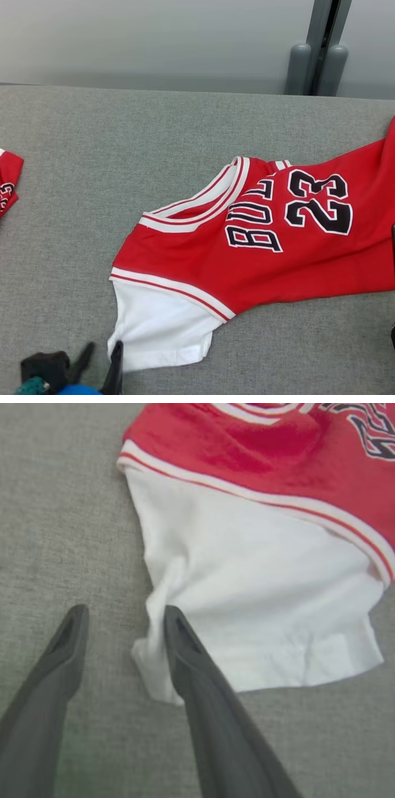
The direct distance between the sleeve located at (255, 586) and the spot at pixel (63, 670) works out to 8.7cm.
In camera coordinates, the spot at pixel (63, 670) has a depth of 7.1cm.
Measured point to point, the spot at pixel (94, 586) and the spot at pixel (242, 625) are 6.7cm apart.
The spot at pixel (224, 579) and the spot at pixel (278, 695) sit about 5.6cm from each other.
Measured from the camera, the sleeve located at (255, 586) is 12.8cm away.
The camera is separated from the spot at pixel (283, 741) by 12.3cm.
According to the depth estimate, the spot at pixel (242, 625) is 13.2cm from the camera.
